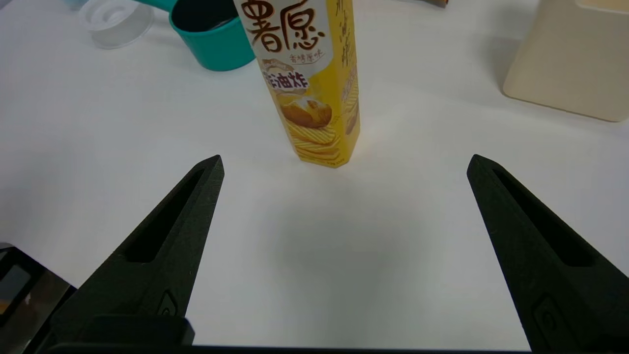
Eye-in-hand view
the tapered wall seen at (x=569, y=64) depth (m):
0.263
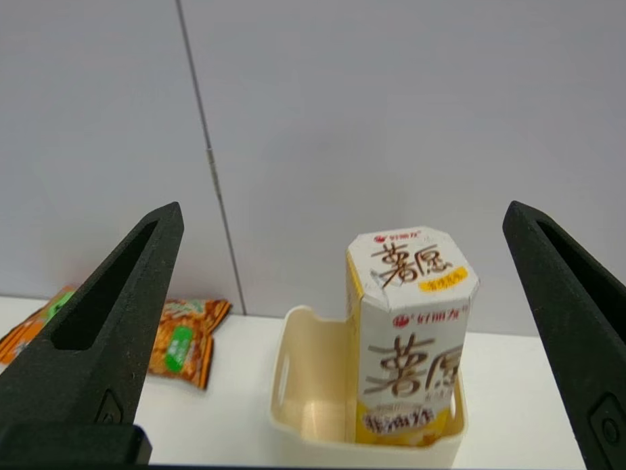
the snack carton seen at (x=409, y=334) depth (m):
0.218
